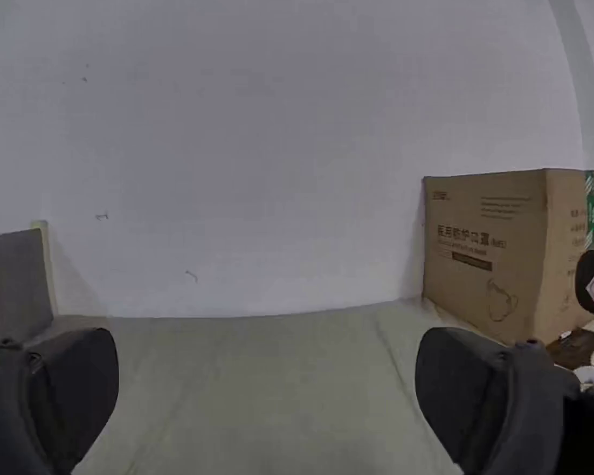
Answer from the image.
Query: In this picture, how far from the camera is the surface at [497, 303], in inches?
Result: 31.8 in
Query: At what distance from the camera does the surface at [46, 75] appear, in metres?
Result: 0.834 m
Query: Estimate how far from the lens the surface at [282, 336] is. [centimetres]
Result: 94.8 cm
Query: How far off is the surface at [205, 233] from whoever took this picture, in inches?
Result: 41.4 in
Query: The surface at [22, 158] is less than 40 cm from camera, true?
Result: no
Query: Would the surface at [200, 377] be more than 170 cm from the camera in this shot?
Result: no
